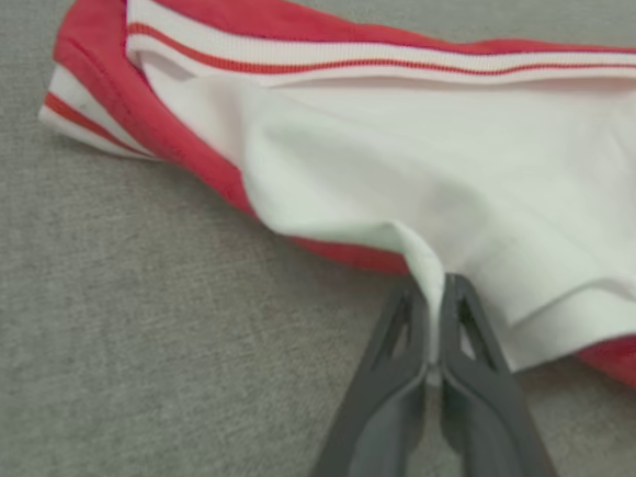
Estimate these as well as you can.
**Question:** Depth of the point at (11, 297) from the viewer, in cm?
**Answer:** 11.8cm

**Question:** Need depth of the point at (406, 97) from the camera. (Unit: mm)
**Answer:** 149mm

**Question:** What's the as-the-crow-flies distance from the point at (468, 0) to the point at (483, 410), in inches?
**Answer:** 9.8in

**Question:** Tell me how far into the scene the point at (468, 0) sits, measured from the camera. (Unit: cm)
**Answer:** 26.6cm

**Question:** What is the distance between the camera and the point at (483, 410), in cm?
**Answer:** 7.1cm

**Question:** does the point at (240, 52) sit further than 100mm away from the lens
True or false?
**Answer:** true

